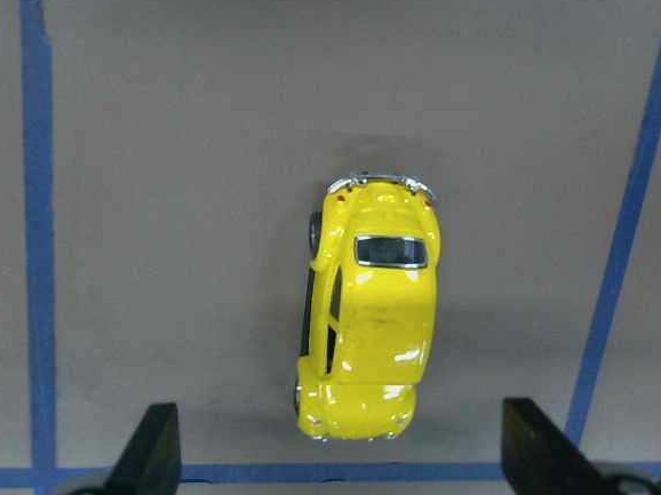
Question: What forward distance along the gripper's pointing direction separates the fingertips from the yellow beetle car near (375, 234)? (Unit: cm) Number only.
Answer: 3.4

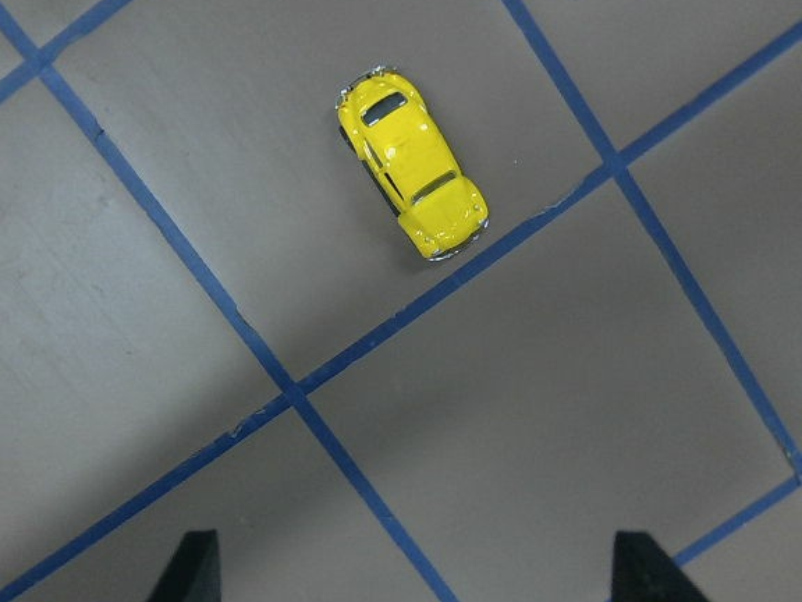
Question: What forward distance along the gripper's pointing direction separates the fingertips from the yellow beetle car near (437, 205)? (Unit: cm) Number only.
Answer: 21.4

